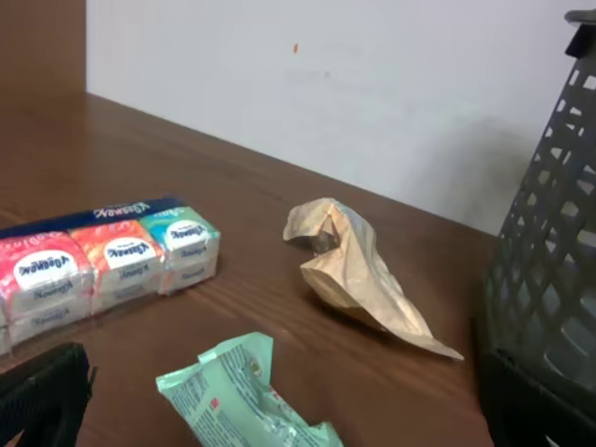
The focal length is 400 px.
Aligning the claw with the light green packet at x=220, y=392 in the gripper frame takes 3.7 cm left and 12.0 cm down.
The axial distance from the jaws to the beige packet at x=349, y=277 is 21.7 cm.
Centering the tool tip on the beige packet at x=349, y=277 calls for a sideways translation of 5.5 cm right.
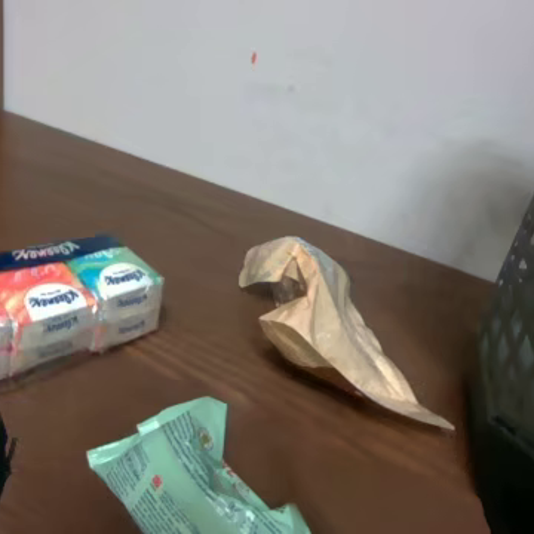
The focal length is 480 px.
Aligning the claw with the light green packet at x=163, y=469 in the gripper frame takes 3.7 cm left and 12.0 cm down.
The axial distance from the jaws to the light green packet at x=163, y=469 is 9.7 cm.
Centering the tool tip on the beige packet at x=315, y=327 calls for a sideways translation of 5.3 cm right.
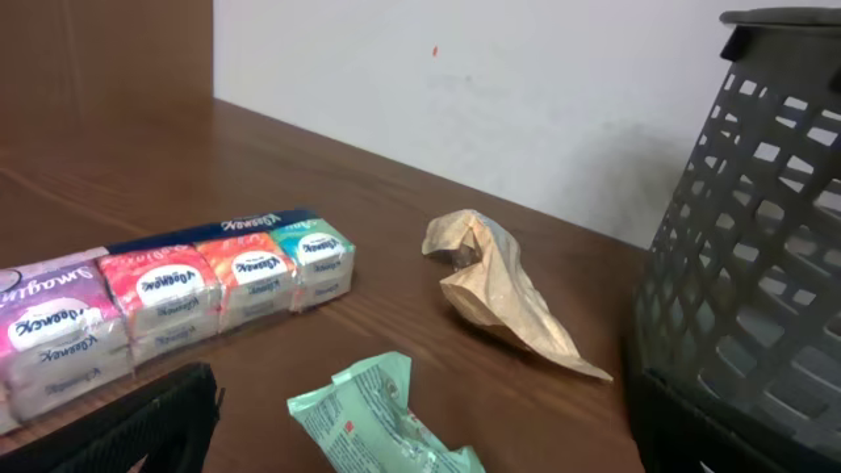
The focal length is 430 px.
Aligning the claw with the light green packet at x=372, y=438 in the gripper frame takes 2.6 cm left and 12.2 cm down.
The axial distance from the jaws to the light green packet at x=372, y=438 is 8.4 cm.
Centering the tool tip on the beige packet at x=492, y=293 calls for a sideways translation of 5.5 cm right.
